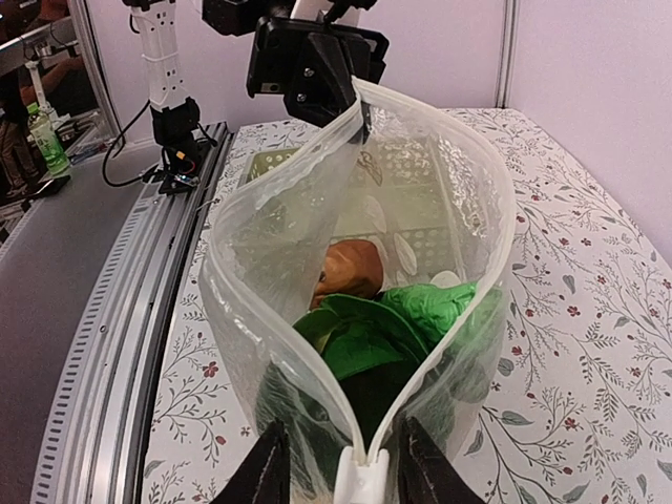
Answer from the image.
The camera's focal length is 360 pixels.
Question: distance from camera to point column 144, row 301? Give it in metres.
Answer: 0.417

Question: Need depth of point column 237, row 176 from the camera. Give it in metres.
Answer: 0.622

Question: Point column 548, row 202 closer than point column 620, row 374? Yes or no?
Answer: No

Question: Quick one: depth of point column 338, row 254? Give it in metres.
Answer: 0.242

Question: Depth estimate for point column 602, row 486, please. Give it in metres.
Answer: 0.210

Question: Can you measure point column 338, row 254 to point column 237, row 176? Give it in metres.
Answer: 0.443

Question: Estimate the distance that separates point column 602, row 486 and point column 620, row 374. Give it in metres.
Answer: 0.128

Question: Distance of point column 563, row 449 from camera < 0.44 m? Yes or no?
Answer: Yes

